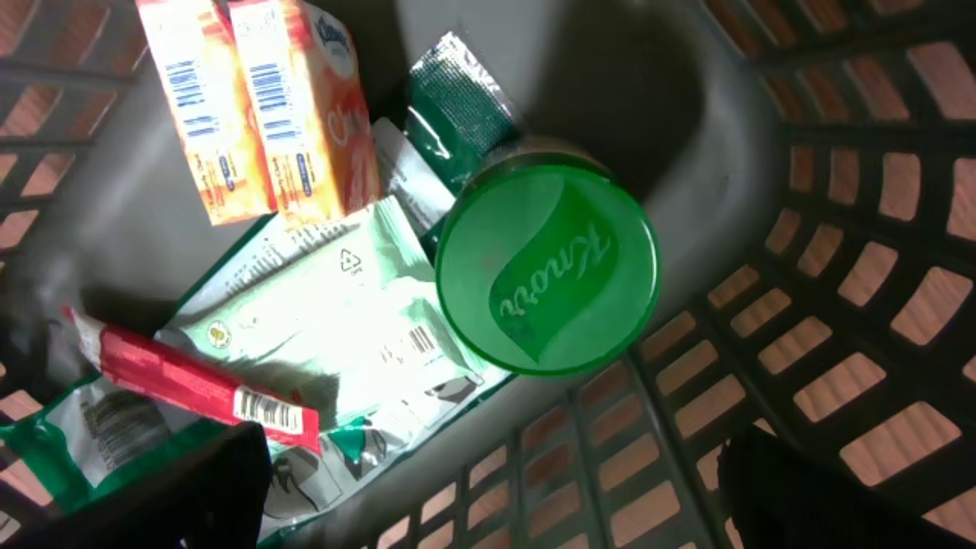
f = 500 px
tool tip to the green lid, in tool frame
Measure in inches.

right: 0.7 inches; up: 0.6 inches; forward: 2.4 inches

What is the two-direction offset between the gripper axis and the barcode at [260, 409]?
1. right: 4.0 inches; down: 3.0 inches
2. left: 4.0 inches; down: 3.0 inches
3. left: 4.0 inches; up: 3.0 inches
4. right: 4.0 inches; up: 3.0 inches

2

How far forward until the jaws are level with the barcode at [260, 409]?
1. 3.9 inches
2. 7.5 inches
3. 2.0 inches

1

